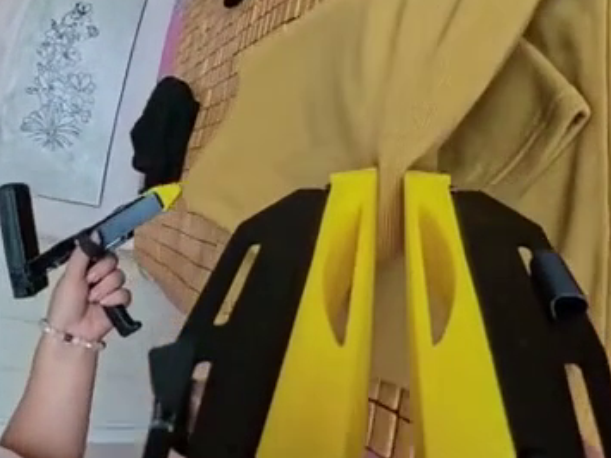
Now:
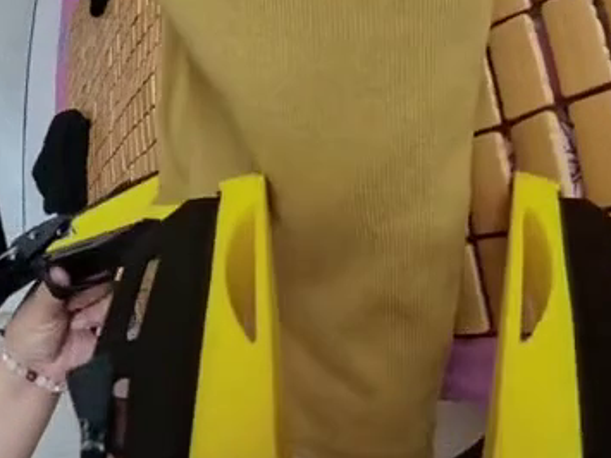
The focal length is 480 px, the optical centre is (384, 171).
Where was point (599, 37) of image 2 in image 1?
out of view
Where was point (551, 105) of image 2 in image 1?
out of view
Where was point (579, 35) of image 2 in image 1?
out of view
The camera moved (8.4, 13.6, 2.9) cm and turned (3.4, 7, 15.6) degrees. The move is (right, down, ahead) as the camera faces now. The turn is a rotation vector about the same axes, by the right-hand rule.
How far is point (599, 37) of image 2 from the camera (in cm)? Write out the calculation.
In image 1: out of view, so can't triangulate
Depth ≈ 15.6 cm
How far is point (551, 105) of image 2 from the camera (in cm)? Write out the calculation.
In image 1: out of view, so can't triangulate
Depth ≈ 17.1 cm
